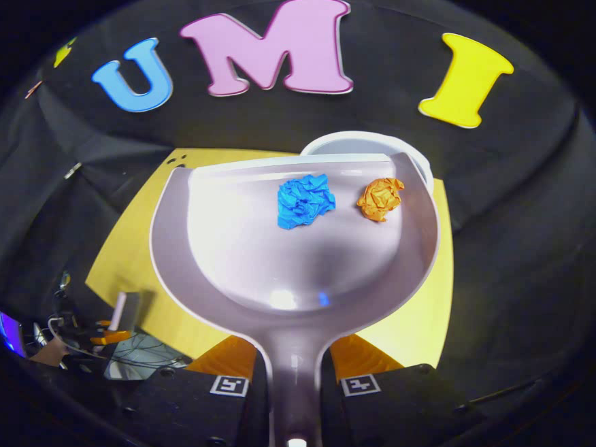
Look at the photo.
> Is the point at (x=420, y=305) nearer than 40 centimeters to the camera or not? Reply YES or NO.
YES
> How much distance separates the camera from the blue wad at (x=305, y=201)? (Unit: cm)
From where the picture was taken, the blue wad at (x=305, y=201) is about 16.8 centimeters away.
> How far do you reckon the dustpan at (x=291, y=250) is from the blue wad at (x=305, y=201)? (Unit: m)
The Euclidean distance from the dustpan at (x=291, y=250) to the blue wad at (x=305, y=201) measures 0.044 meters.
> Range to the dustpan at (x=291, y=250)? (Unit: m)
In camera coordinates, the dustpan at (x=291, y=250) has a depth of 0.161 meters.
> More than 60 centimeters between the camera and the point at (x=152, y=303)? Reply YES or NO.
NO
